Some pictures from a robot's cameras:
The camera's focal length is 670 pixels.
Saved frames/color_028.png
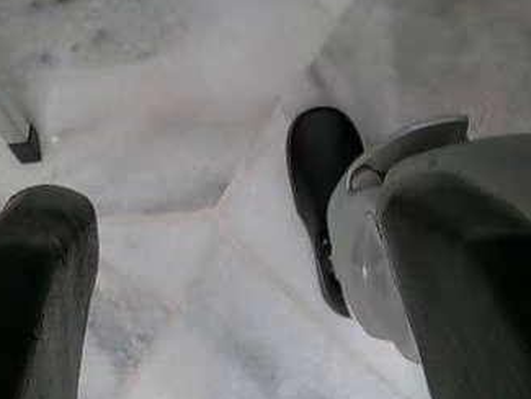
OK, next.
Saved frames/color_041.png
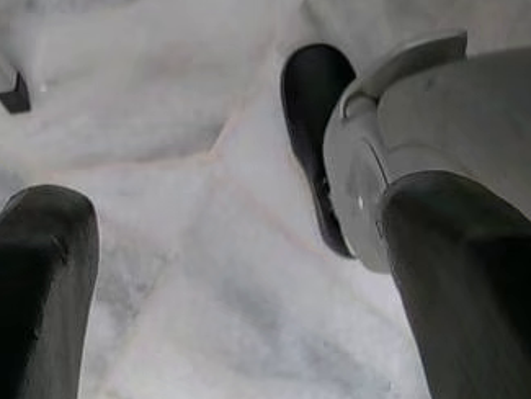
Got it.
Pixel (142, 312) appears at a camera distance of 25.4 inches.
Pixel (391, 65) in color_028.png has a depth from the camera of 24.6 inches.
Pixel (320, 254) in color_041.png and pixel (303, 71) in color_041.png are 6.8 inches apart.
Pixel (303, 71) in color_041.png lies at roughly 23.5 inches from the camera.
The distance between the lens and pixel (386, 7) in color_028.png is 24.4 inches.
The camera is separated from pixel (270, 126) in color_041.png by 24.3 inches.
